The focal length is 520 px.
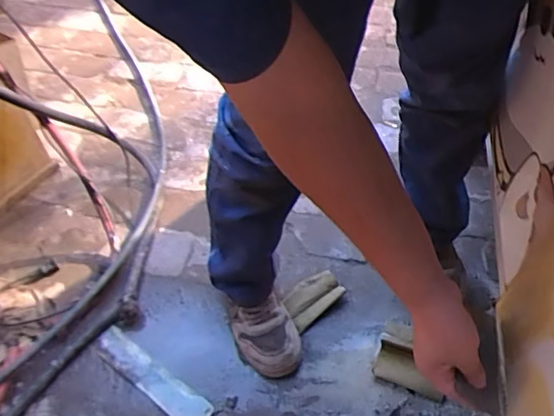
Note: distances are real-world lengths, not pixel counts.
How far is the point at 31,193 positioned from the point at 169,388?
0.693 m

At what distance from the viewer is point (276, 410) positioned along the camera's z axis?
0.925 meters

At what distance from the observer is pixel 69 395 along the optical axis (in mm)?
995

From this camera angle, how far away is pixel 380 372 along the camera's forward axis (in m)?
0.956

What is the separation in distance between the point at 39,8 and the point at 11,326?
4.279 ft

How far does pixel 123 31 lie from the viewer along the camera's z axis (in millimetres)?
1837

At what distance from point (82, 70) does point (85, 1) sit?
16.21 inches

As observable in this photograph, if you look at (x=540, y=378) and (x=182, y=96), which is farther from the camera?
(x=182, y=96)

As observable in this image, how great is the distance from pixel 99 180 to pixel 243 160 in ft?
2.536

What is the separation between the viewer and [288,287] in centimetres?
108.3

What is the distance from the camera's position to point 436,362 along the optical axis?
0.514 meters

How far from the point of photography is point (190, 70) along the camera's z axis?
1637 mm

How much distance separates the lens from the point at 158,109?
1.525 m

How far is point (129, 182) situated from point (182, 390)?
56.4cm

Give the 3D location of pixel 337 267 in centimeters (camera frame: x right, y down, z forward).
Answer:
(13.5, 12.8, 111.4)

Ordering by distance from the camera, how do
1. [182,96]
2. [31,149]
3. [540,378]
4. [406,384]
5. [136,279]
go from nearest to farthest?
[540,378] < [406,384] < [136,279] < [31,149] < [182,96]

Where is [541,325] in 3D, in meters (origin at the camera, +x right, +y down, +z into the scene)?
(0.265, 0.117, 0.491)

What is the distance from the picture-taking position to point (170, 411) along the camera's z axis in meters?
0.953

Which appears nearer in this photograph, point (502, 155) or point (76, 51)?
point (502, 155)

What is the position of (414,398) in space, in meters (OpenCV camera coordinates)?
(0.251, 0.342, 0.915)

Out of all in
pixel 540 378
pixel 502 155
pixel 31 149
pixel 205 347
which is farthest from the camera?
pixel 31 149

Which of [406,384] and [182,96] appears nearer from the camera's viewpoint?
[406,384]

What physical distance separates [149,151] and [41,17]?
881 millimetres
